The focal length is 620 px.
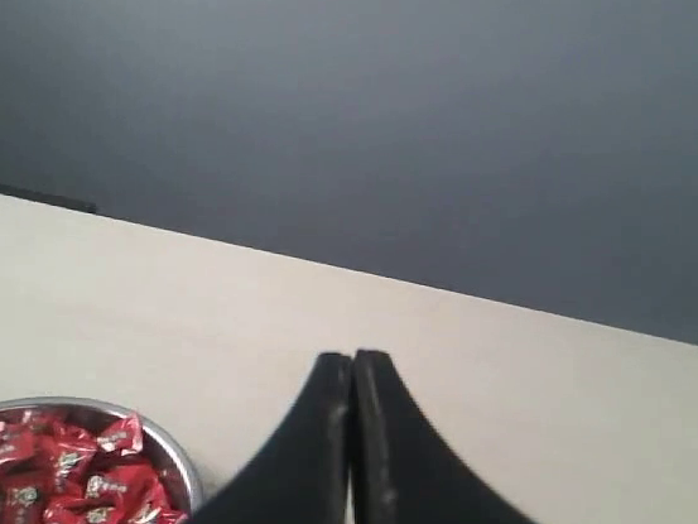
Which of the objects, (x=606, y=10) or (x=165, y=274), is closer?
(x=165, y=274)

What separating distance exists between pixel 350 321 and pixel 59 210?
375 millimetres

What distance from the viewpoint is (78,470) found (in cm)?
40.2

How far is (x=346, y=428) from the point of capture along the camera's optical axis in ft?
0.29

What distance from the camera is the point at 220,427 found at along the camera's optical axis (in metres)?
0.49

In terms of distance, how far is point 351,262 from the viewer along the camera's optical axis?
1028 mm

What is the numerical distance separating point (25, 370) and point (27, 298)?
0.333ft

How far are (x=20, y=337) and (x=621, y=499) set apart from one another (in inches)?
19.76

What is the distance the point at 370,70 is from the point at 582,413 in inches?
20.48

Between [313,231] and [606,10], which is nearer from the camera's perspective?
[606,10]

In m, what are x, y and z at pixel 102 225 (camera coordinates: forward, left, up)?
(0.714, 0.280, 0.042)

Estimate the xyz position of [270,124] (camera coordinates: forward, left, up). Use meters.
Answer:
(0.924, 0.117, 0.206)

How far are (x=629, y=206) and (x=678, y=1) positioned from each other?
0.27m

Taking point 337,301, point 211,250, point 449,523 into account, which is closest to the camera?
point 449,523

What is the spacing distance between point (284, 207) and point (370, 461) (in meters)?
0.93

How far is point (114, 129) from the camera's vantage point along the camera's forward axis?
99.7 cm

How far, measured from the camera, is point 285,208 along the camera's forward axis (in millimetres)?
1002

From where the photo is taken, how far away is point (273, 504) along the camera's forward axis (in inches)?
2.76

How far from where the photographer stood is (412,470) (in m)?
0.08

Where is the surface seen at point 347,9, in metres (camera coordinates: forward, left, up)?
(0.802, 0.002, 0.331)

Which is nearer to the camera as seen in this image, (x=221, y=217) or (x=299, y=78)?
(x=299, y=78)

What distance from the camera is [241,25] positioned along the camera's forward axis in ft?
2.79

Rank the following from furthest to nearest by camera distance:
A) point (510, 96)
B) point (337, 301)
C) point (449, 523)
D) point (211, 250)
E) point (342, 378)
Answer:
point (510, 96) → point (211, 250) → point (337, 301) → point (342, 378) → point (449, 523)
